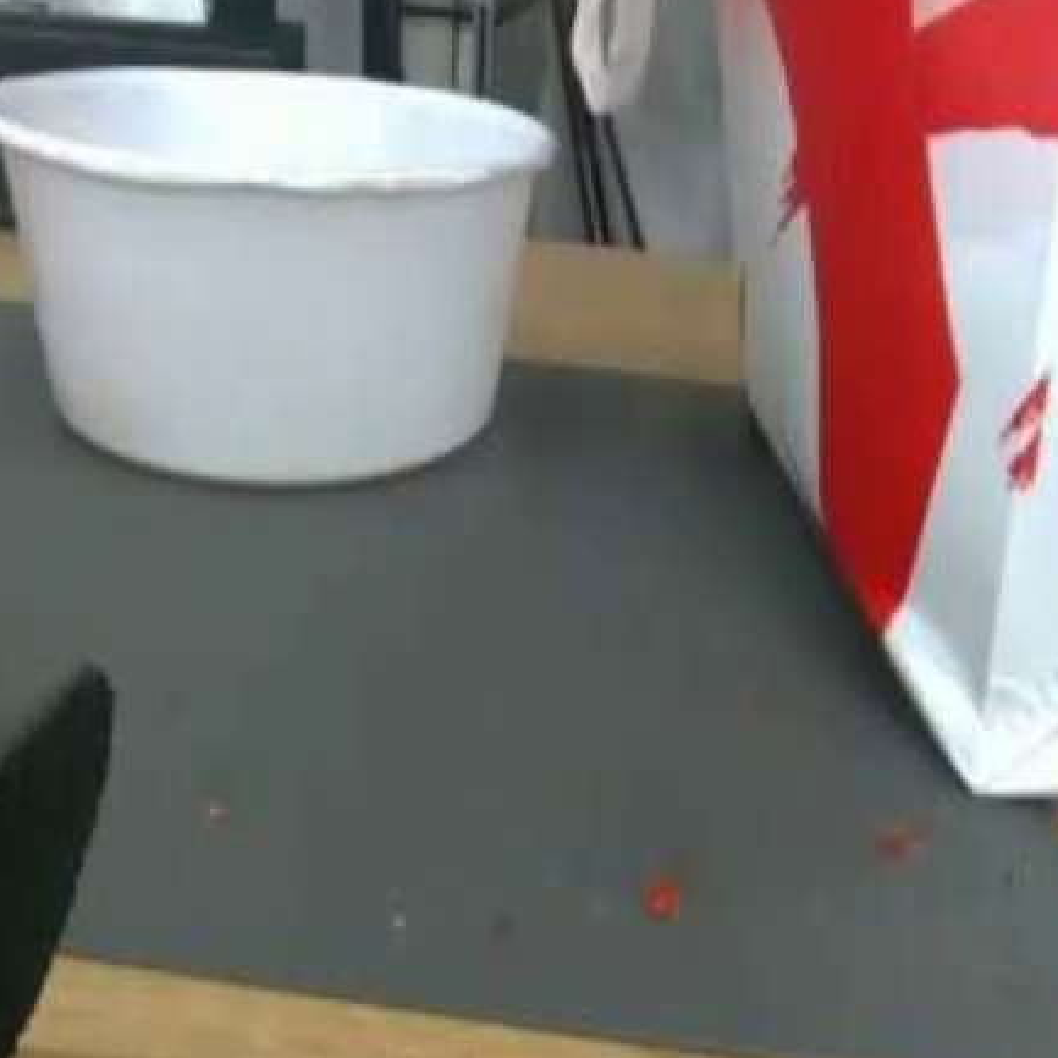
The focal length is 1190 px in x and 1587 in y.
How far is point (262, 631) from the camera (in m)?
0.375
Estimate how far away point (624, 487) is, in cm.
50.0
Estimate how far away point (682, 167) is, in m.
3.087
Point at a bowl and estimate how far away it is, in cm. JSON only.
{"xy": [272, 255], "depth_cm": 41.2}
